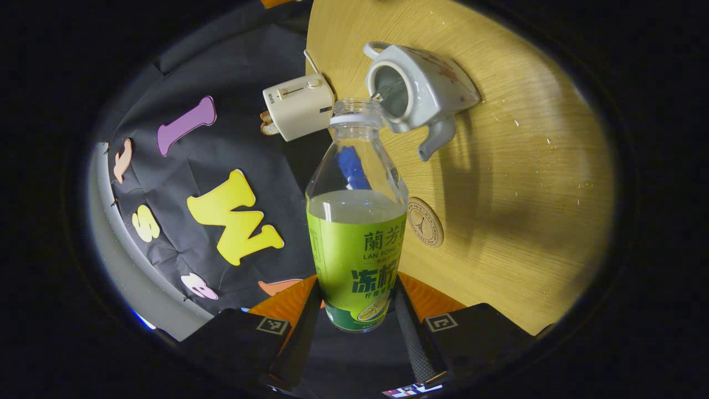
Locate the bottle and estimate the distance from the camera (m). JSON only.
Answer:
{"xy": [357, 221], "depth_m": 0.081}

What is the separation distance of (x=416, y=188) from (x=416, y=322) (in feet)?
0.669

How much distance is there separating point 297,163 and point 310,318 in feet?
1.630

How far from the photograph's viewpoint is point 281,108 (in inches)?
11.09

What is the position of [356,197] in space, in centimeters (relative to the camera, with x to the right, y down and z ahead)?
(0.1, -0.3, 8.3)

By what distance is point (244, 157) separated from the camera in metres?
0.459

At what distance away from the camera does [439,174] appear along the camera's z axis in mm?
183

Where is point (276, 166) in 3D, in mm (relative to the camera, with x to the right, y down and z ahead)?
(-236, -129, 492)

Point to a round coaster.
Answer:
(425,221)

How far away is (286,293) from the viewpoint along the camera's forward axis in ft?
0.330

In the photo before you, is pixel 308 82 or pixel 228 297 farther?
pixel 228 297

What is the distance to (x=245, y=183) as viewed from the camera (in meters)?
0.482

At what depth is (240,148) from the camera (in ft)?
1.470

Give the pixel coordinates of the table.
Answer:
(515, 183)

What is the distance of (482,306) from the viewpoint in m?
0.061

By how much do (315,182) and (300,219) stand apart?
49.4 centimetres

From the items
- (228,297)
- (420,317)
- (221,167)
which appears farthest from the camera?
(228,297)

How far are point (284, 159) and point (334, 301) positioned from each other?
1.611 feet

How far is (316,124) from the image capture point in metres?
0.404

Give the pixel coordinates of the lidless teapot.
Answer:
(418, 91)

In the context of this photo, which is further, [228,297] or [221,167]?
[228,297]
